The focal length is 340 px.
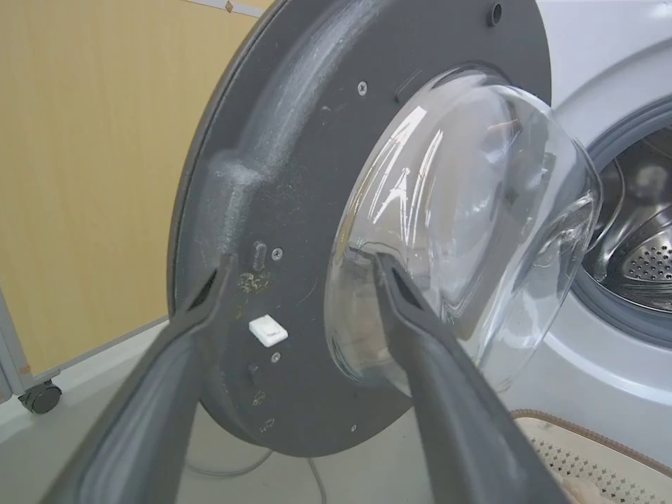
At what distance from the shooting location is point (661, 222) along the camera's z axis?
0.726 metres

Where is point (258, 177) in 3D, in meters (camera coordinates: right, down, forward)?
(-0.039, -0.038, 0.172)

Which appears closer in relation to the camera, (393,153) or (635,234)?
(393,153)

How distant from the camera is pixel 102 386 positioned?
2.253ft

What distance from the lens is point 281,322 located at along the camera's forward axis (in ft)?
0.700

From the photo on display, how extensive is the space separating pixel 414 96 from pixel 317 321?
0.165m

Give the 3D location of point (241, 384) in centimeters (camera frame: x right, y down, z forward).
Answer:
(-5.7, 8.1, 20.6)

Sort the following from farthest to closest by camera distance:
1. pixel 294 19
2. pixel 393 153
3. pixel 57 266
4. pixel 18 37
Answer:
pixel 57 266 → pixel 18 37 → pixel 393 153 → pixel 294 19

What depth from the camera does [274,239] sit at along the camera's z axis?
189mm

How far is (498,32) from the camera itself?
26.6 centimetres

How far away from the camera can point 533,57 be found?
0.317 m

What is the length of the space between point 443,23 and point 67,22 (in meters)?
0.562

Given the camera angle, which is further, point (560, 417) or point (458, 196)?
point (560, 417)

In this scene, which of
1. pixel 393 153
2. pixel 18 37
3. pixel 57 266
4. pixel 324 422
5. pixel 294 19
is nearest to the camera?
pixel 294 19

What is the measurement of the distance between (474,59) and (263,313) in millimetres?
242

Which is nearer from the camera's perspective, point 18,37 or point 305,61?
point 305,61

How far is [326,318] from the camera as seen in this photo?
243 mm

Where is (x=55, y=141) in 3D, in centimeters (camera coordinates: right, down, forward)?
(-44.0, -17.4, 49.6)

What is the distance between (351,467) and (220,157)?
62.5 cm

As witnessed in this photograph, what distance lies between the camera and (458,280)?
25.6cm

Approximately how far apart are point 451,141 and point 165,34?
2.037 feet

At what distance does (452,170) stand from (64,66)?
1.948ft

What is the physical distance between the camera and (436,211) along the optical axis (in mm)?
237
